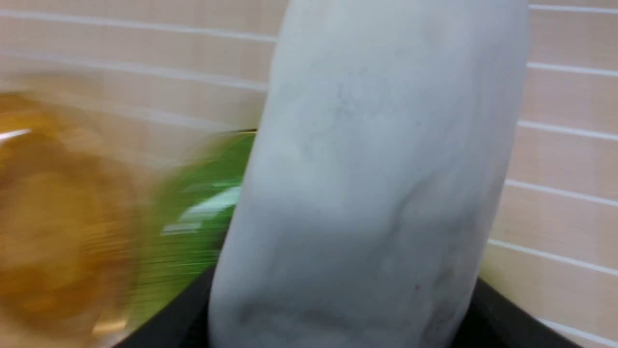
Prompt: Find the real distance, not the image one, between the point at (16,66) and the point at (560,212).
Response: 16.9 in

Prompt: Could you work out the distance between the point at (119,55) and the point at (526,270)?
Response: 13.1 in

Prompt: Where along the depth axis is the point at (119,55), counting from the camera?
Response: 13.6 in

